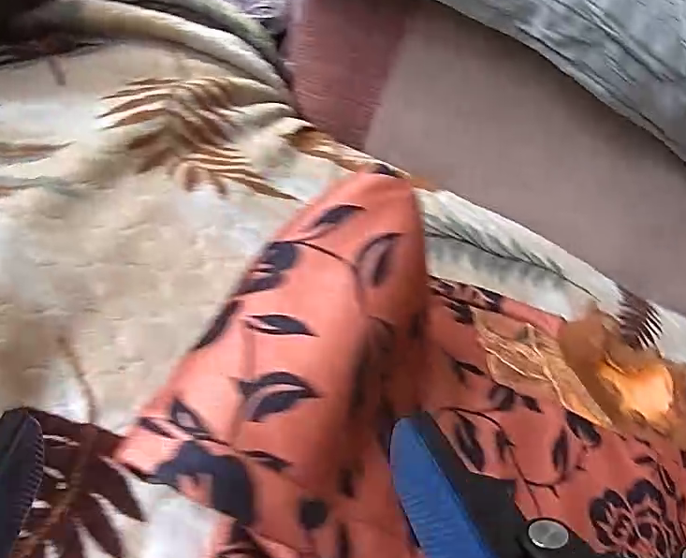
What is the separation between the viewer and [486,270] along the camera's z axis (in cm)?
41.5

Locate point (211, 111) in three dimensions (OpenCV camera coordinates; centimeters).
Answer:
(-9.4, -12.3, 40.2)

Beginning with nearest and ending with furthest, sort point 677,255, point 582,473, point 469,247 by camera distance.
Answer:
point 582,473
point 469,247
point 677,255

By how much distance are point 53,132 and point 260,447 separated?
0.799ft

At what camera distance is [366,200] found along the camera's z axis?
25.0cm

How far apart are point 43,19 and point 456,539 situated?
45.5cm

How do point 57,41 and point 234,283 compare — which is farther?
point 57,41

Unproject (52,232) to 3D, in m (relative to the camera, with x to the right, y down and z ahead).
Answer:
(-0.138, -0.022, 0.250)

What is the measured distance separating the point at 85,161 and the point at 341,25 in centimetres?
29.7

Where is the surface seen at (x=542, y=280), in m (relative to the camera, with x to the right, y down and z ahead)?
(0.160, 0.002, 0.440)

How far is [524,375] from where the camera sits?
33.0 cm

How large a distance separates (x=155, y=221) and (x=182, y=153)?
3.17 inches

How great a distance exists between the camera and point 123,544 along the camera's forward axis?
17.2 centimetres

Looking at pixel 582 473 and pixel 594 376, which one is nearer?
pixel 582 473

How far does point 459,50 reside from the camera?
1.563ft

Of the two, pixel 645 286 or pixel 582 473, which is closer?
pixel 582 473

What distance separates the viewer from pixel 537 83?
18.82 inches

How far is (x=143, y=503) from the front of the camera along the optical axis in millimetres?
186

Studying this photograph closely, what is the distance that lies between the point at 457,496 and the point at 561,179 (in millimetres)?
481

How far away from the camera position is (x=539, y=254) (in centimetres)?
48.1

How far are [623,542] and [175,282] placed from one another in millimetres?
269

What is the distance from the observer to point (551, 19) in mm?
403

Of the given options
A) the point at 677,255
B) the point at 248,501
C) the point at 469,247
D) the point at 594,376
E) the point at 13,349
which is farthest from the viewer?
the point at 677,255
